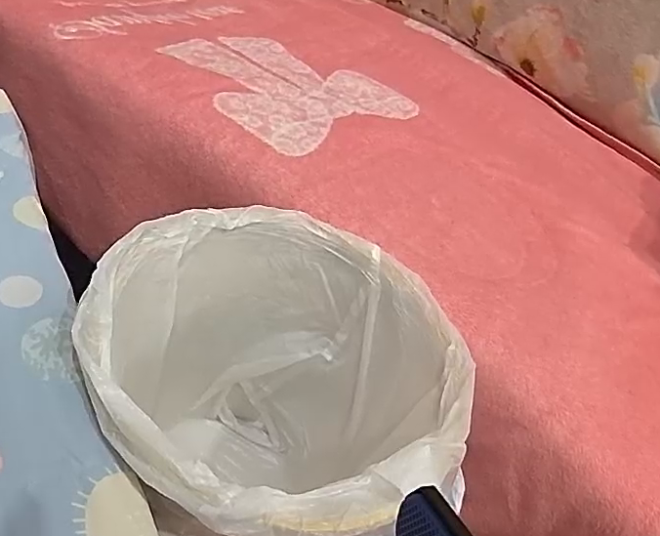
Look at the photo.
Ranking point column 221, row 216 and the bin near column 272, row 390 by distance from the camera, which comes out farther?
The bin near column 272, row 390.

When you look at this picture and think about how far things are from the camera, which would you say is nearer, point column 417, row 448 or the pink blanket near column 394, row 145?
Point column 417, row 448.

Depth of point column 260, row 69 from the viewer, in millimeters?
Around 646 millimeters.

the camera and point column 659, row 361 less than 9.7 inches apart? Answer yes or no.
No.

